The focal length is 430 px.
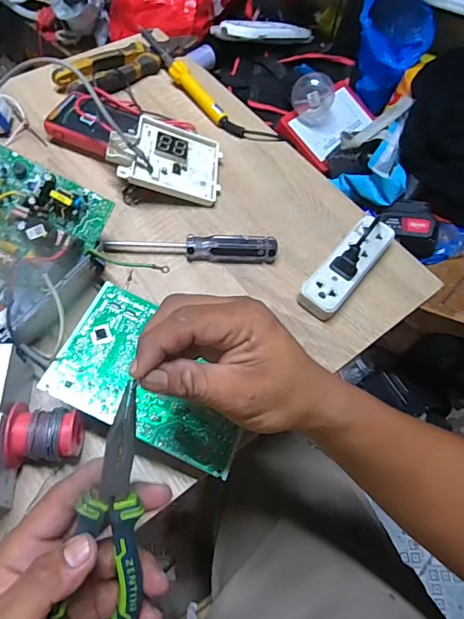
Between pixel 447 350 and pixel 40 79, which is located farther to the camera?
pixel 447 350

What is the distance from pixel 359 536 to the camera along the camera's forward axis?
19.93 inches

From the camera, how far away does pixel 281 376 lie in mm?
273

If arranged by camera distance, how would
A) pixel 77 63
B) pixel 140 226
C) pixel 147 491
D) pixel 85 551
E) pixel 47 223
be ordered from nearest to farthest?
1. pixel 85 551
2. pixel 147 491
3. pixel 47 223
4. pixel 140 226
5. pixel 77 63

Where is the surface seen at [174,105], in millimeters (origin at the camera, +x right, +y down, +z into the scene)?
(-83, -291, 602)

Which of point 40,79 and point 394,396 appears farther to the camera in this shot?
point 394,396

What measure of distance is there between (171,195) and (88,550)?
382 millimetres

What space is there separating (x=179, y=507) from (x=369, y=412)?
2.576ft

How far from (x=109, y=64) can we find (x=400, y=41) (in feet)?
2.543

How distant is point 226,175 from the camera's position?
1.804 feet

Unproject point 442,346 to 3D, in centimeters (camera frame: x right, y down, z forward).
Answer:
(52.7, 9.0, 113.2)

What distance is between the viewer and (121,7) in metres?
1.005

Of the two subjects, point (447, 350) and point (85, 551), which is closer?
point (85, 551)

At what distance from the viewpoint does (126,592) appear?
0.260 meters

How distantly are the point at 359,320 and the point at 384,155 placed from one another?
20.67 inches

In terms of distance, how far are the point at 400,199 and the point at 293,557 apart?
697mm

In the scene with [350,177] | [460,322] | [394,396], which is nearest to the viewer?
[460,322]

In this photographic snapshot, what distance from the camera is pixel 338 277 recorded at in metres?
0.474

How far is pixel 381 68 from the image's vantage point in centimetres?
101.4

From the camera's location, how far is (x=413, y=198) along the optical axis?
918mm

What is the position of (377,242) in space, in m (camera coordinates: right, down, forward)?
(0.164, -0.078, 0.503)

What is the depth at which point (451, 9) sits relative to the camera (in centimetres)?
97.3

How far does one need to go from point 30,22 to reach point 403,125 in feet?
3.442
